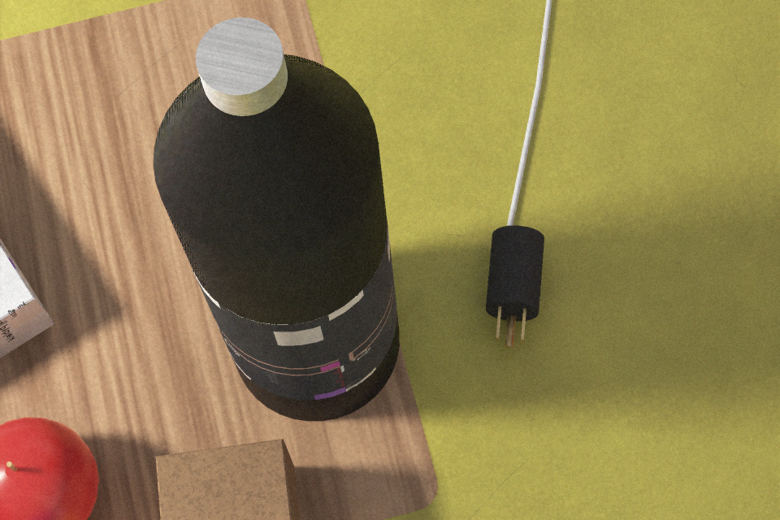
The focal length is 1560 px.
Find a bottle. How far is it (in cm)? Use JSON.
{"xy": [283, 221], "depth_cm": 58.0}
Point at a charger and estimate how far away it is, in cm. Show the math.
Pixel: (514, 278)
Opposite edges: (509, 348), (518, 225)
Span in pixels = √((518 − 509)² + (348 − 225)²) = 123 px
Physical span ≈ 6.3 cm
Depth = focal length × physical span ÷ span in pixels = 1560 × 6.3 ÷ 123 = 79.9 cm
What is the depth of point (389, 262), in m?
0.70
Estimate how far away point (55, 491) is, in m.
0.74
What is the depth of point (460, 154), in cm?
85.9
